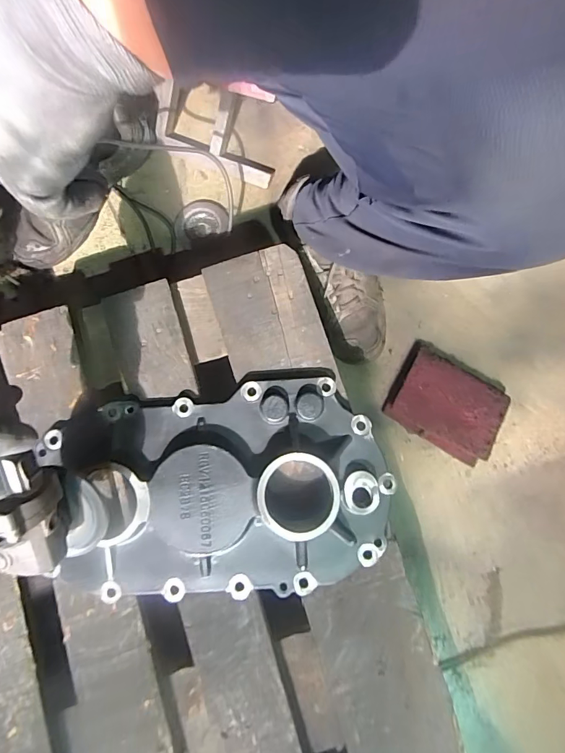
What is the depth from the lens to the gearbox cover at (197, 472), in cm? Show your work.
Opposite edges: (63, 536), (395, 486)
Physical size across the view ≈ 37.2 cm
Size in pixels = √((395 − 63)² + (536 − 486)²) = 336 px
Focal length ≈ 430 px
Depth = focal length × physical size ÷ size in pixels = 430 × 37.2 ÷ 336 = 47.6 cm
